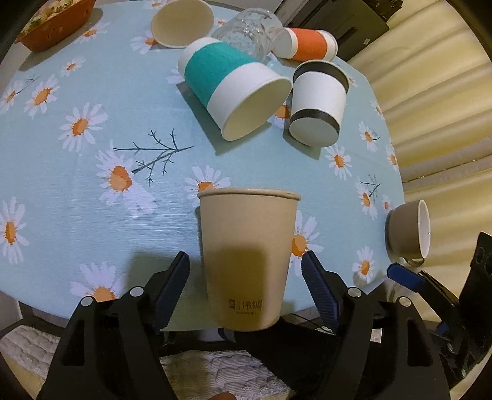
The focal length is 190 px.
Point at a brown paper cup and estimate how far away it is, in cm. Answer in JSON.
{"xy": [246, 225], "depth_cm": 9.7}
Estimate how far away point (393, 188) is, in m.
0.30
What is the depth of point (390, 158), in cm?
31.6
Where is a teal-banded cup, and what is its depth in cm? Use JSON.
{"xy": [238, 89], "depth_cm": 11.2}
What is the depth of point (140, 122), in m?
0.14
